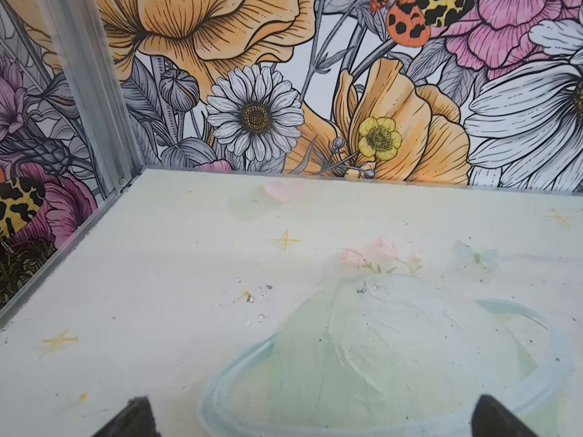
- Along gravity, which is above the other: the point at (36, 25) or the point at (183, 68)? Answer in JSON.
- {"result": "point at (36, 25)"}
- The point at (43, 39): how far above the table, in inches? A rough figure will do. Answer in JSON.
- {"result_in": 6}
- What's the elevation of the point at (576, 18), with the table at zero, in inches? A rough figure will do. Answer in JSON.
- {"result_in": 7}
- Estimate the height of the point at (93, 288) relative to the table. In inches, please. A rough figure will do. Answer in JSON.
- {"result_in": 0}
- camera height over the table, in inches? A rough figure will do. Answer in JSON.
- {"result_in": 9}
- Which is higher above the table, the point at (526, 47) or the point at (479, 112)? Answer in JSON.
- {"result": "point at (526, 47)"}
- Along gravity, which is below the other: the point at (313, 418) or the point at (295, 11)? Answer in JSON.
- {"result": "point at (313, 418)"}
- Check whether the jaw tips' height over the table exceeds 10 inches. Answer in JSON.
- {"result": false}
